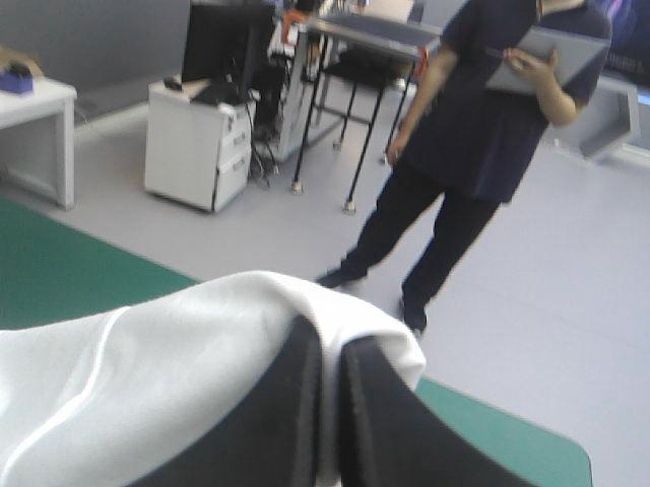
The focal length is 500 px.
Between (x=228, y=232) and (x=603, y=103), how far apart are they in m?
3.762

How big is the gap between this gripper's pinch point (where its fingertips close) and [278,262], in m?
2.440

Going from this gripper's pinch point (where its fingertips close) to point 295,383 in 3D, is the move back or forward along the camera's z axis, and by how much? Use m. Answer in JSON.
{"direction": "back", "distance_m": 0.036}

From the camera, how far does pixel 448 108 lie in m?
1.627

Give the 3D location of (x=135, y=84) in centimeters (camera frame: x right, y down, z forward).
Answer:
(-141.7, -101.9, 380.6)

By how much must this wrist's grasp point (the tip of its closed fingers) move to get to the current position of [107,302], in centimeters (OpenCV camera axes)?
(-36.8, 10.9, 73.4)

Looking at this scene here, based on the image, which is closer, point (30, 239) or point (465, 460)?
point (465, 460)

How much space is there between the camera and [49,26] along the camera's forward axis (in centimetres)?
287.9

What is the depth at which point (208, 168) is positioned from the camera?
2.681 metres

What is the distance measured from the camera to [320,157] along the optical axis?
3.830 metres

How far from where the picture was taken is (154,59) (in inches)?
154.67

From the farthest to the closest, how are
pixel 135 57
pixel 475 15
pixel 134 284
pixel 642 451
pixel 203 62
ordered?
pixel 135 57, pixel 203 62, pixel 642 451, pixel 475 15, pixel 134 284

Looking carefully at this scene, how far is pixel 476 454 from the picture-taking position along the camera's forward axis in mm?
68

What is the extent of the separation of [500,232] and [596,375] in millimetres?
1163

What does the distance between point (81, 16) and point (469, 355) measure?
114.76 inches

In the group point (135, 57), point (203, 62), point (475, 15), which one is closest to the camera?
point (475, 15)

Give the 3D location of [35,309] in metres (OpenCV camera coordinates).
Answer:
(-0.459, 0.144, 0.806)

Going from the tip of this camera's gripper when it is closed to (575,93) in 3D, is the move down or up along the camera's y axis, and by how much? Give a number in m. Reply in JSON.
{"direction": "up", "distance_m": 0.385}

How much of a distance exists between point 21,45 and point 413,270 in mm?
2433

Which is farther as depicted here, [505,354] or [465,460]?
[505,354]

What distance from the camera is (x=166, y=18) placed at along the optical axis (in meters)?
3.804

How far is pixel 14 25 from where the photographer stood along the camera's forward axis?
2.663 metres

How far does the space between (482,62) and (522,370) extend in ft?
4.446

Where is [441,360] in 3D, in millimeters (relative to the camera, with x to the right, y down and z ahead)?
(494, 593, 2118)

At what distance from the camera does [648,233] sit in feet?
12.048

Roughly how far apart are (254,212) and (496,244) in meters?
1.490

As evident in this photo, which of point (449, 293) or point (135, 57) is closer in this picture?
point (449, 293)
